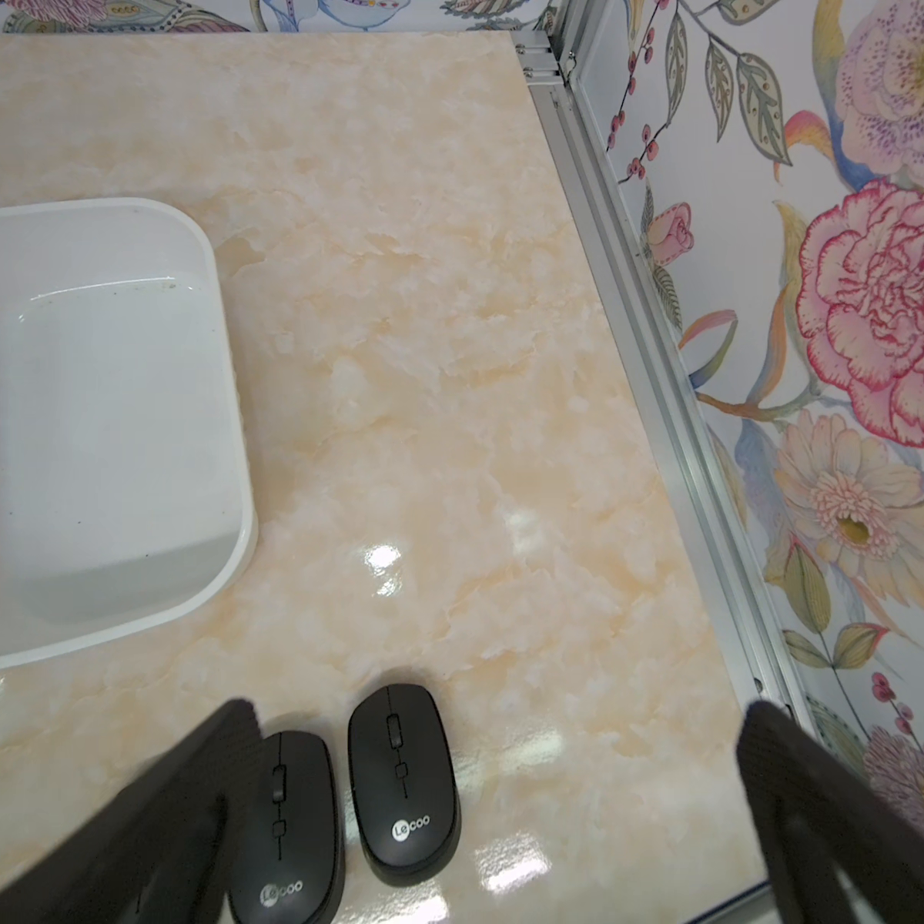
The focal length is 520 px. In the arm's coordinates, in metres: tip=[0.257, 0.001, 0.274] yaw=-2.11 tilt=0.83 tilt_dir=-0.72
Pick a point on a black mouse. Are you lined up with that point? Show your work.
Black mouse: pixel (401, 771)
Going straight down, the gripper lands at: (424, 672)
Gap right in the image ≈ -0.012 m
Gap up in the image ≈ -0.048 m
Image right, in the arm's axes = (cos(yaw), sin(yaw)) = (cos(-2.11), sin(-2.11)) = (-0.513, -0.858)
Image up, in the arm's axes = (-sin(yaw), cos(yaw)) = (0.858, -0.513)
Move = gap right × image right + gap up × image up = -0.012 × (-0.513, -0.858) + (-0.048) × (0.858, -0.513) = (-0.035, 0.035) m
Target = tip + move = (0.257, 0.001) + (-0.035, 0.035) = (0.222, 0.036) m
Distance to move = √((-0.035)² + 0.035²) = 0.049 m
Lined up (within 0.02 m)? 0.049 ≥ 0.02, so no
